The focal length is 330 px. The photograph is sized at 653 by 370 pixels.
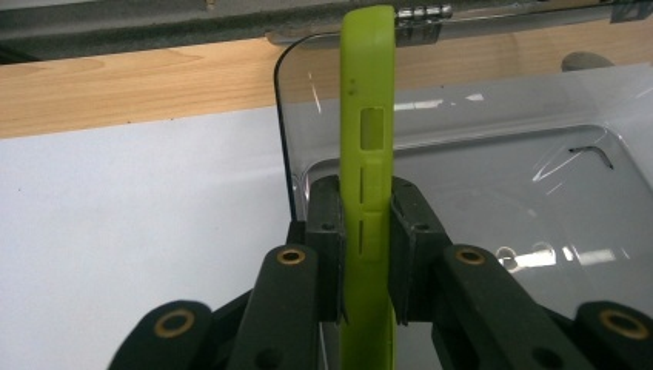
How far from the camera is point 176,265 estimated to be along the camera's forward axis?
0.633 ft

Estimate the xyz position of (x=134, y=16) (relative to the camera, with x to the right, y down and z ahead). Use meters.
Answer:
(-0.703, -0.617, 1.216)

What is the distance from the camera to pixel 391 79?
8.8cm

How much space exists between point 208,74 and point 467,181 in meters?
0.22

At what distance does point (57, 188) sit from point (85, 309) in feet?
0.28

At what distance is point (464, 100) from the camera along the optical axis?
24.3cm

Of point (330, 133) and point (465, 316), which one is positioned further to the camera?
point (330, 133)

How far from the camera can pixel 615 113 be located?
0.791 ft

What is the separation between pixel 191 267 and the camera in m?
0.19

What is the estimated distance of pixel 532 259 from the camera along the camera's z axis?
193 mm

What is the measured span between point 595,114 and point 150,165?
31.6 cm

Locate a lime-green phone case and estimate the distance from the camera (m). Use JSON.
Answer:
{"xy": [367, 191], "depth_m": 0.092}

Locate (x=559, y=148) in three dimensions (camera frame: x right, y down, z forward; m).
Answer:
(0.160, -0.024, 0.226)

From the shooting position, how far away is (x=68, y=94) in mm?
275

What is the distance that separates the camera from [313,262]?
0.07 meters

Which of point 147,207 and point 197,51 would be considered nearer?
point 147,207

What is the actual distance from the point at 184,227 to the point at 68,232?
7.0 cm

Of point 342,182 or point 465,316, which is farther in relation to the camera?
point 342,182
